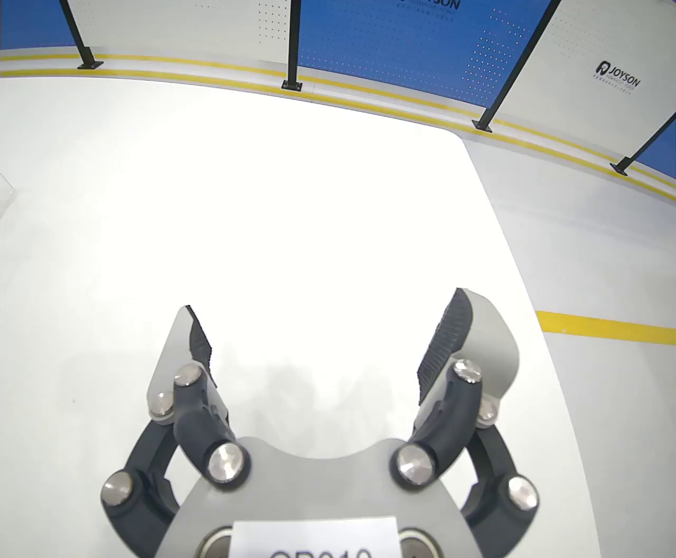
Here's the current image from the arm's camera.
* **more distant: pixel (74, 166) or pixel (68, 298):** Pixel (74, 166)
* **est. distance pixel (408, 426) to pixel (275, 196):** 0.251 metres
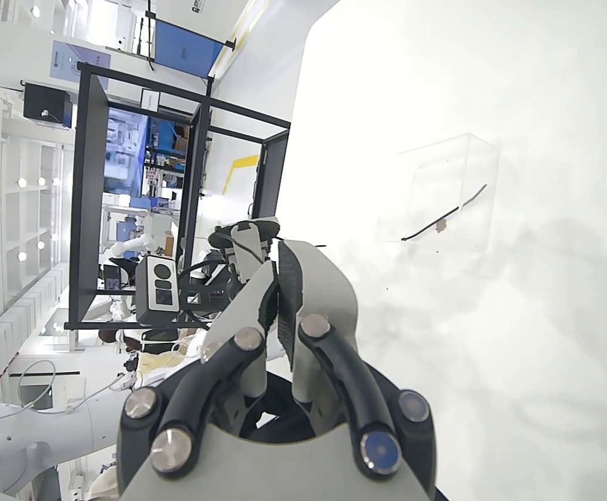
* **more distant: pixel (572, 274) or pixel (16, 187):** Pixel (16, 187)
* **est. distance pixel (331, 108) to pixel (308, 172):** 0.121 metres
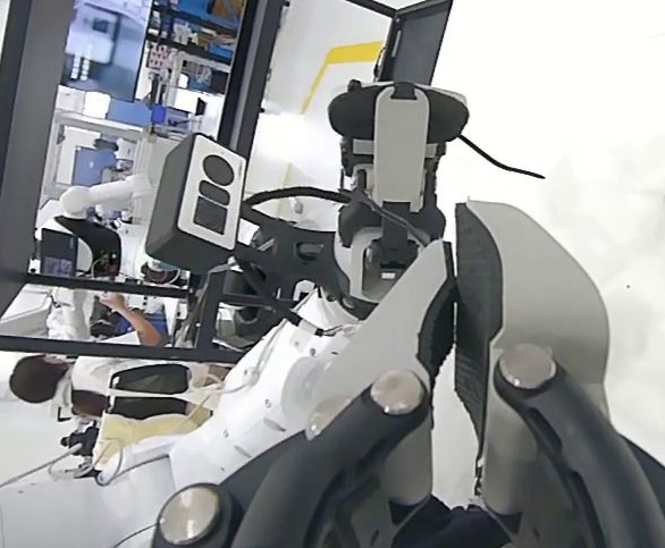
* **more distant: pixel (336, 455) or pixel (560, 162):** Pixel (560, 162)
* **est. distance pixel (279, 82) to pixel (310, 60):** 0.727 metres
